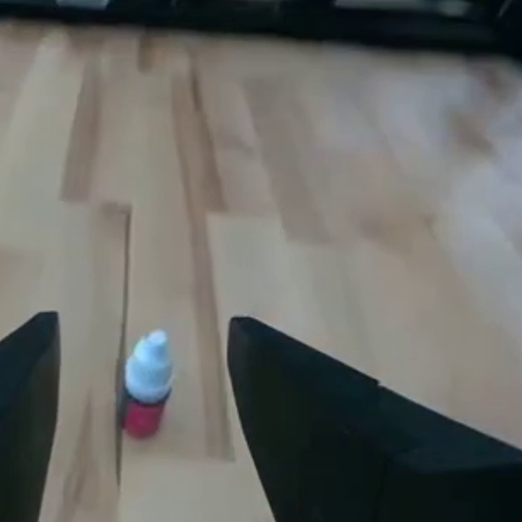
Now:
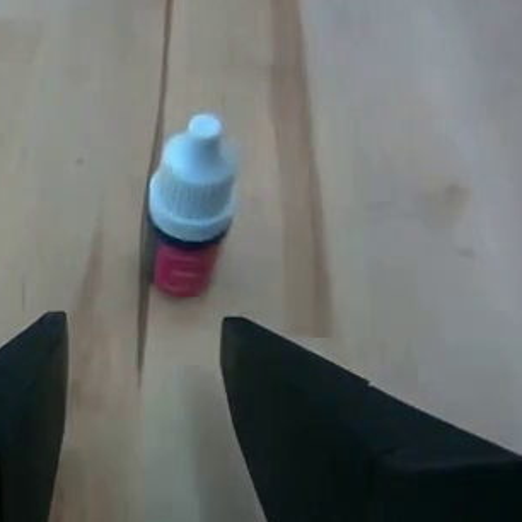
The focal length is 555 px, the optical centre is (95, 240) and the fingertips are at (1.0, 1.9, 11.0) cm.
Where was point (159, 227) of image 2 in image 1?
[129, 393]
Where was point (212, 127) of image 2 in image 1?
[163, 338]
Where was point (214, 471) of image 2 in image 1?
out of view
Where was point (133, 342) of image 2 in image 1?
[113, 470]
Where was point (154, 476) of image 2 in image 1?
out of view
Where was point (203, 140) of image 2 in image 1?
[158, 346]
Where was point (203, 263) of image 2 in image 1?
[155, 416]
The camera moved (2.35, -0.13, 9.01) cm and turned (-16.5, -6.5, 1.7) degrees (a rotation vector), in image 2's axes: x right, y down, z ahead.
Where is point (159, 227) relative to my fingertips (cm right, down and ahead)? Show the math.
Same point in image 1: (129, 393)
Lens distortion: small
With the camera's turn undone = (129, 393) rotated by (16.5, 6.5, -1.7) degrees = (193, 228)
Disparity in x = 193 - 159 = 34 px
Pixels from centre = 193 - 95 = 98 px
Depth = (focal length * move right - pixels from centre * move ahead) / disparity = (555 * 2.35 - 98 * 9.01) / 34 = (1304.25 - 882.98) / 34 = 421.27 / 34 = 12.4 cm
Right of the camera = (x - centre x) * depth / focal length = (159 - 95) * 12.4 / 555 = 1.4 cm
Down from the camera = (y - centre y) * depth / focal length = (227 - 240) * 12.4 / 555 = -0.3 cm
From the fingertips = (right, down, depth) - fingertips = (1.4, -0.3, 12.4) - (1.0, 1.9, 11.0) = (0.4, -2.2, 1.4) cm
Between the fingers? no
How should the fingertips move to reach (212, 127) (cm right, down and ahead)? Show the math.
Same point in image 1: (163, 338)
Lens distortion: small
With the camera's turn undone = (163, 338) rotated by (16.5, 6.5, -1.7) degrees = (228, 174)
Disparity in y = 174 - 127 = 47 px
Pixels from centre = 174 - 240 = -66 px
Depth = (focal length * move down - pixels from centre * move ahead) / disparity = (555 * (-0.13) - (-66) * 9.01) / 47 = (-72.15 - (-594.66)) / 47 = 522.51 / 47 = 11.1 cm
Right of the camera = (x - centre x) * depth / focal length = (212 - 95) * 11.1 / 555 = 2.3 cm
Down from the camera = (y - centre y) * depth / focal length = (127 - 240) * 11.1 / 555 = -2.3 cm
From the fingertips = (right, down, depth) - fingertips = (2.3, -2.3, 11.1) - (1.0, 1.9, 11.0) = (1.3, -4.2, 0.1) cm
Between the fingers? no
